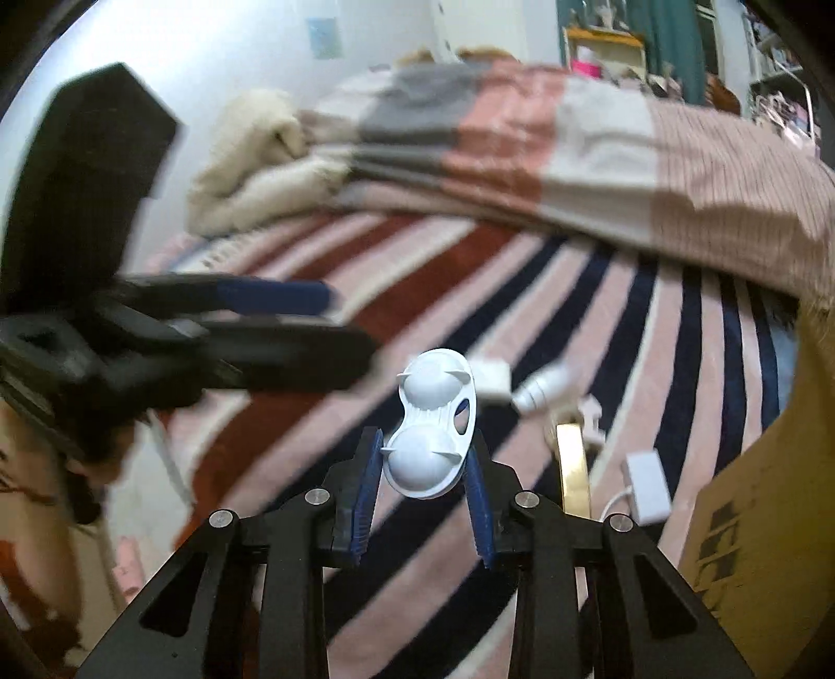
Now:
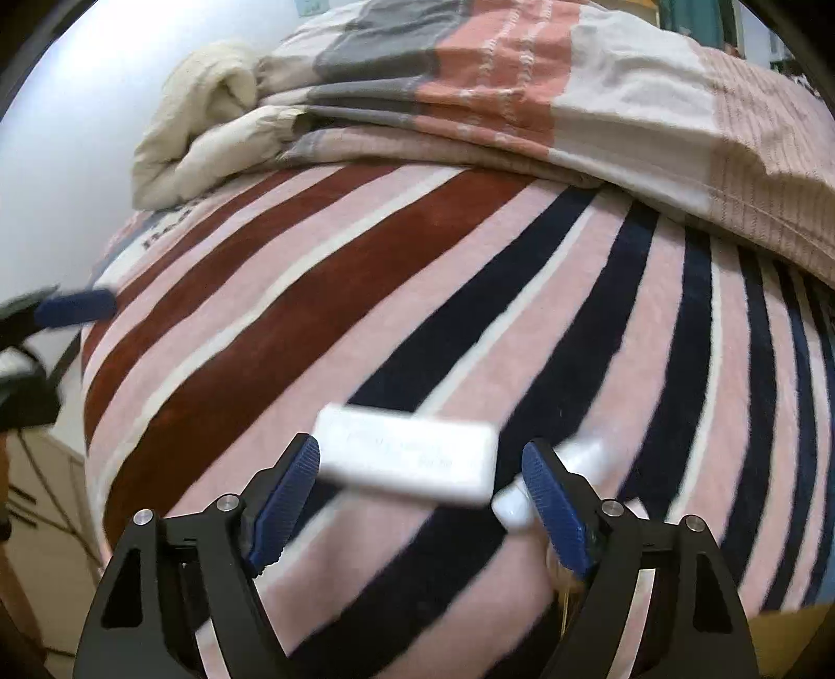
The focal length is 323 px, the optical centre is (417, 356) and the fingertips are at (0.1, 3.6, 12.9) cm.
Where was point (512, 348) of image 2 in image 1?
[515, 330]
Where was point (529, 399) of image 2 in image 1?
[525, 357]
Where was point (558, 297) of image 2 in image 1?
[542, 304]
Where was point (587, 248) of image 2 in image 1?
[562, 275]
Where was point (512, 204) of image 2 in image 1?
[511, 247]
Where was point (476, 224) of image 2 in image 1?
[489, 261]
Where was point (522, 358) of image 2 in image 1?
[521, 335]
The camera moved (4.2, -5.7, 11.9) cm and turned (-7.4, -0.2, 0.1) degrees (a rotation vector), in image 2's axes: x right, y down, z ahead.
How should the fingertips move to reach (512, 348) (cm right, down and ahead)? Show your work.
Match in image 1: (515, 330)
Lens distortion: small
With the camera's turn undone = (515, 330) rotated by (7.4, 0.2, -0.1) degrees = (518, 287)
Shift in y = 287 − 348 = -61 px
Pixels from centre = 287 − 356 = -69 px
Depth = (focal length × move down − pixels from centre × move ahead) / shift = (323 × (-5.7) − (-69) × 11.9) / (-61) = (-1841.1 − (-821.1)) / (-61) = -1020 / (-61) = 16.7 cm
Right of the camera = (x − centre x) × depth / focal length = (512 − 417) × 16.7 / 323 = 4.9 cm
Down from the camera = (y − centre y) × depth / focal length = (348 − 356) × 16.7 / 323 = -0.4 cm
Offset = (right, down, depth) − fingertips = (4.9, -0.4, 16.7) − (0.1, 3.6, 12.9) = (4.8, -4.0, 3.8) cm
Between the fingers? no
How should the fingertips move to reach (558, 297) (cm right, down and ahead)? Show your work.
Match in image 1: (542, 304)
Lens distortion: small
With the camera's turn undone = (542, 304) rotated by (7.4, 0.2, -0.1) degrees = (547, 260)
Shift in y = 260 − 297 = -37 px
Pixels from centre = 260 − 356 = -96 px
Depth = (focal length × move down − pixels from centre × move ahead) / shift = (323 × (-5.7) − (-96) × 11.9) / (-37) = (-1841.1 − (-1142.4)) / (-37) = -698.7 / (-37) = 18.9 cm
Right of the camera ≈ 8.9 cm
Down from the camera ≈ -3.7 cm
Offset = (right, down, depth) − fingertips = (8.9, -3.7, 18.9) − (0.1, 3.6, 12.9) = (8.8, -7.3, 6.0) cm
Between the fingers? no
